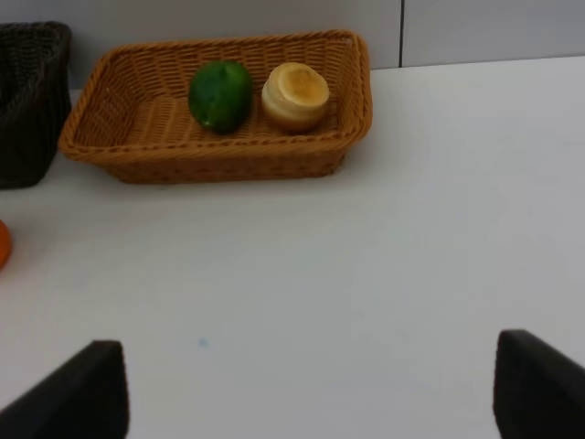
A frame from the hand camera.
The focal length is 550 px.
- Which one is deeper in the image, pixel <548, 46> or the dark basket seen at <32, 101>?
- pixel <548, 46>
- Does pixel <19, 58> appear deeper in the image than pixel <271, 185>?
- yes
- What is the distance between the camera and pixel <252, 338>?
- 43.2 cm
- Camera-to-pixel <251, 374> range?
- 41.1 cm
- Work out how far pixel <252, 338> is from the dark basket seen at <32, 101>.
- 31.4 cm
